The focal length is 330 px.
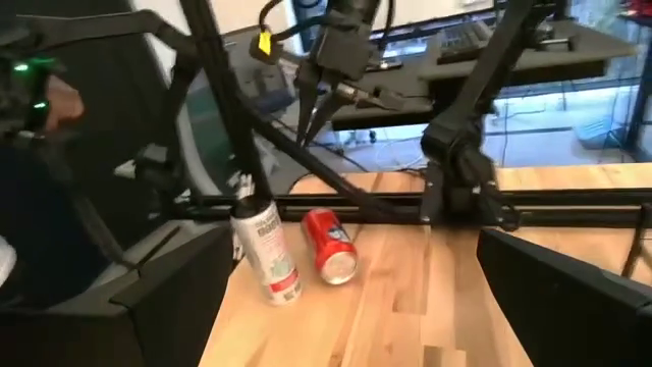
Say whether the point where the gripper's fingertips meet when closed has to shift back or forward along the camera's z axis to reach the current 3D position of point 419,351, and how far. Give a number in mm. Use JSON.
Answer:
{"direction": "forward", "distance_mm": 262}

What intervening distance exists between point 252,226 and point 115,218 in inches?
88.47

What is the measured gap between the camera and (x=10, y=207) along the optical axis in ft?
5.58

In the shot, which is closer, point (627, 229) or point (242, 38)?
point (627, 229)

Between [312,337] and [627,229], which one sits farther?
[627,229]

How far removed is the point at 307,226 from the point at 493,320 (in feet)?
0.92

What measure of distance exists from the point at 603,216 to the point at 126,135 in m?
2.50

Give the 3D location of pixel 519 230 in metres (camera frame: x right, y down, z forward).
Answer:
(0.285, 0.072, 0.504)

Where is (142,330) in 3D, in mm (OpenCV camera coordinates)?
(-36, 28, 62)

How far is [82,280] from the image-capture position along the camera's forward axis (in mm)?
2009

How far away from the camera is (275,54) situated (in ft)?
1.18

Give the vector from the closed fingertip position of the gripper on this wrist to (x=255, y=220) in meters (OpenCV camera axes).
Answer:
(-0.104, 0.026, 0.287)

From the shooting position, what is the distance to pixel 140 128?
7.465 ft

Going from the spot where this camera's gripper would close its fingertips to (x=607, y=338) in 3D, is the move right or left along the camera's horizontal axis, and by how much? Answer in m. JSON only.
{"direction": "right", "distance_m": 0.042}

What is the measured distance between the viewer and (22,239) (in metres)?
1.75

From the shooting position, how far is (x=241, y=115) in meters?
0.56

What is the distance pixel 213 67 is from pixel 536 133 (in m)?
2.64

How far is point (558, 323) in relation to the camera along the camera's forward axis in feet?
0.24

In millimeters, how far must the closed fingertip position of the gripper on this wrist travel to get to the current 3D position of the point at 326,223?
394

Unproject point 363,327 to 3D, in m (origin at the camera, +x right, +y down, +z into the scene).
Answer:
(0.038, 0.180, 0.413)

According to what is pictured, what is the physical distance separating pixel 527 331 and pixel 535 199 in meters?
0.53

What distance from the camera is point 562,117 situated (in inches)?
102.46

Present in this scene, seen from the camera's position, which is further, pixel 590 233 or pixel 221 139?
pixel 221 139

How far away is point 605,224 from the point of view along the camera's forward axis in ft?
1.55

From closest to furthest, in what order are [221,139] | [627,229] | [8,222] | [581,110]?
[627,229], [221,139], [8,222], [581,110]

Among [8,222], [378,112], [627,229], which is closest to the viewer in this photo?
[627,229]
